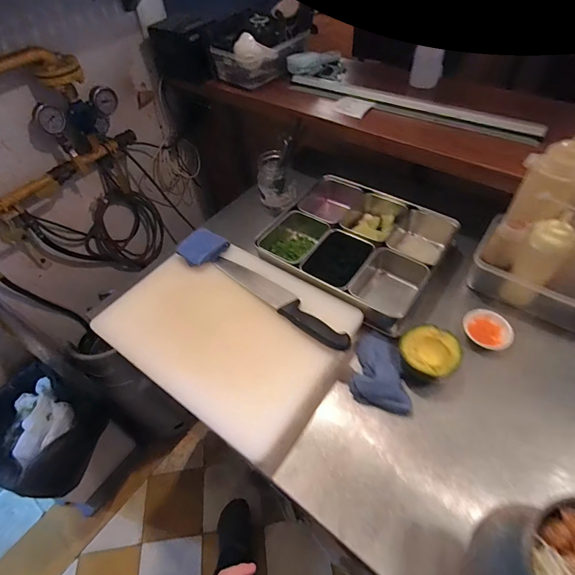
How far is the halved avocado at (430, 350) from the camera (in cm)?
59.3
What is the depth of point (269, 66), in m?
0.893
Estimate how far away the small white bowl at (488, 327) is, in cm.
62.8
